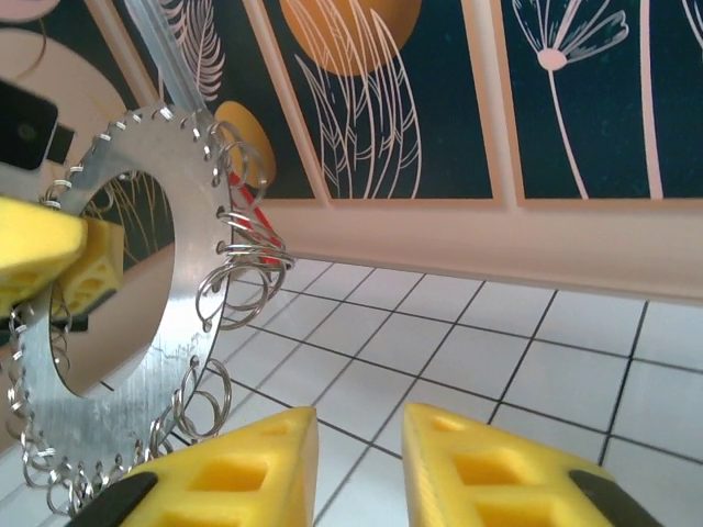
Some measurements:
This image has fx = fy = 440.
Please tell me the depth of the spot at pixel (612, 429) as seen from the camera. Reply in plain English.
The spot at pixel (612, 429) sits 386 mm from the camera.
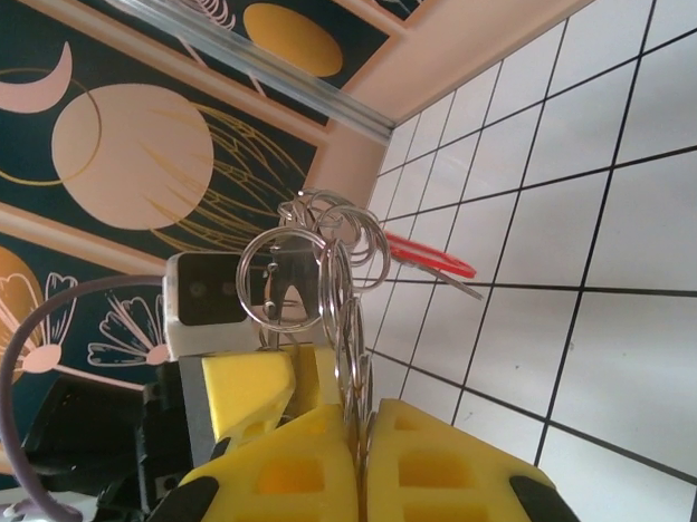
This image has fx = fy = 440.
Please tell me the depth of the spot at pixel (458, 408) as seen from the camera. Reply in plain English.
The spot at pixel (458, 408) sits 398 mm from the camera.
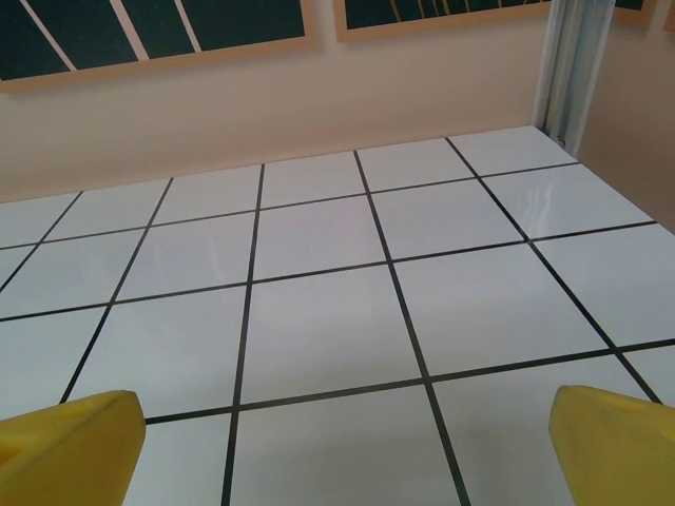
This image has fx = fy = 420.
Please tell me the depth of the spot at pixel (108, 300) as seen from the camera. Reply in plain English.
The spot at pixel (108, 300) sits 296 mm from the camera.
